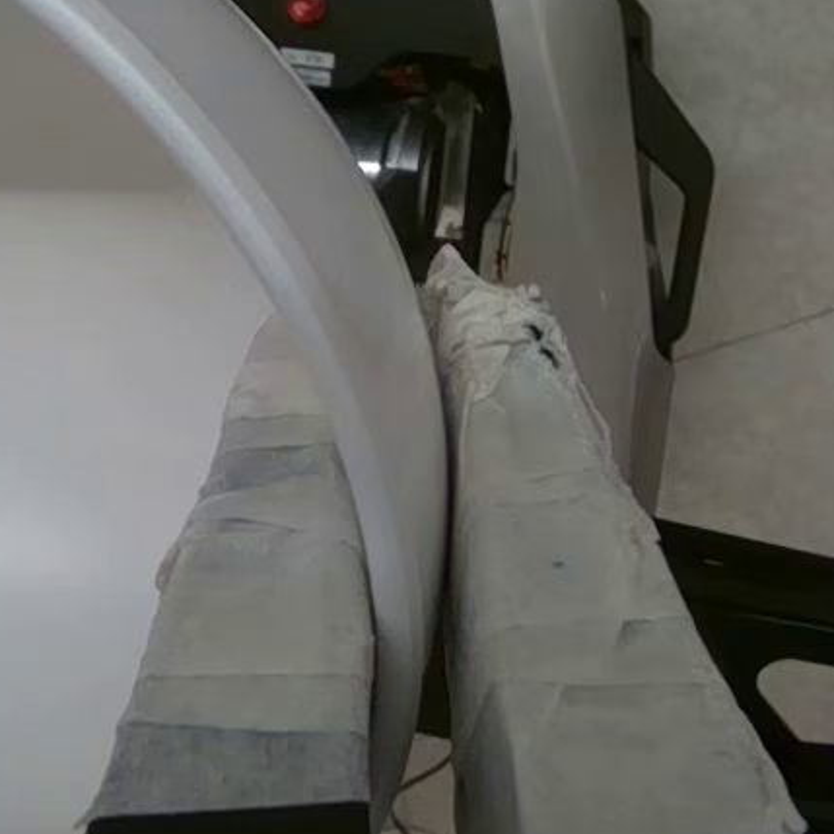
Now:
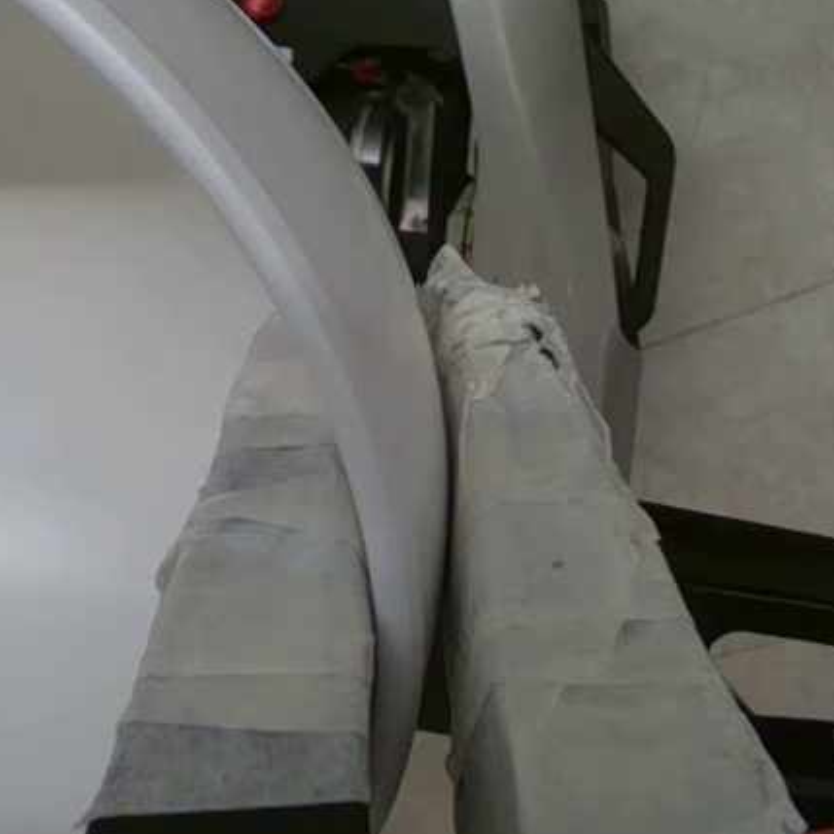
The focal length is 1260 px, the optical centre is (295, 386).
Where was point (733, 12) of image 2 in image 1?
[775, 27]
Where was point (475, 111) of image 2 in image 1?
[514, 120]
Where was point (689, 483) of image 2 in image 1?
[716, 498]
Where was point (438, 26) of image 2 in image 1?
[480, 35]
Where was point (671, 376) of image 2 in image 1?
[701, 390]
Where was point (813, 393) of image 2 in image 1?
out of view
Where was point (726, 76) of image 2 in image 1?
[766, 91]
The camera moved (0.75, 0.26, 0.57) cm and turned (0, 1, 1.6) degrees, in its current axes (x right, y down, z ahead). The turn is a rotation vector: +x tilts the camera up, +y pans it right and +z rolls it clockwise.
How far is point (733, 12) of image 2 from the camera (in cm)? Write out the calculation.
In image 1: (775, 27)
Lens distortion: small
Corrected for the turn = (775, 27) rotated by (0, -1, -1.6) degrees = (740, 16)
Disparity in x = 740 − 733 = 7 px, too small to triangulate
Estimated depth ≈ 106.5 cm
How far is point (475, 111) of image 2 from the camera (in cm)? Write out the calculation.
In image 1: (514, 120)
Lens distortion: small
Corrected for the turn = (514, 120) rotated by (0, -1, -1.6) degrees = (484, 115)
Disparity in x = 484 − 475 = 9 px, too small to triangulate
Estimated depth ≈ 92.4 cm
